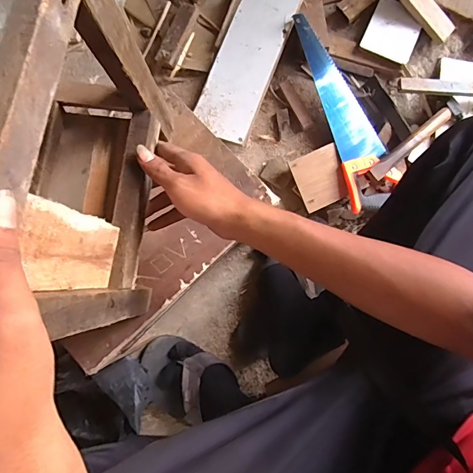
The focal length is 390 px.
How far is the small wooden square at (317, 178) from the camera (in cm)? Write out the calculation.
Edges: (309, 152), (330, 204)
Real size ≈ 10.8 cm
Size in pixels = sqrt((330 - 309)^2 + (204 - 152)^2) = 56 px
Distance from the camera = focal length * real size / size in pixels = 390 * 10.8 / 56 = 75.2 cm
